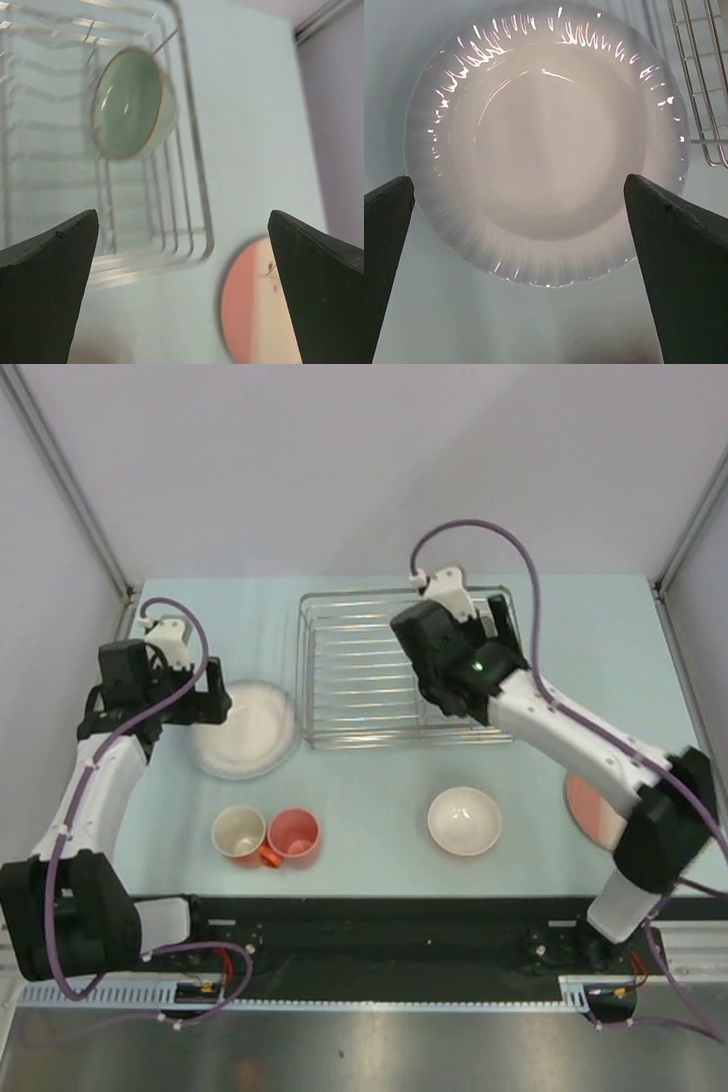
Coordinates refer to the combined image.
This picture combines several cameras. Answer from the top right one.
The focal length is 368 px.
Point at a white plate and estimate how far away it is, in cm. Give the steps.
Location: (542, 139)
Edges: (462, 257), (626, 24)
Size in the image = √((626 - 462)² + (257 - 24)²) = 285 px
Actual size ≈ 20.7 cm
Distance = focal length × actual size / size in the image = 368 × 20.7 / 285 = 26.7 cm
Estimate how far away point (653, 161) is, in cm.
28.0
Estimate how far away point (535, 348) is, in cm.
29.0
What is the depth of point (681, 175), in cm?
27.6
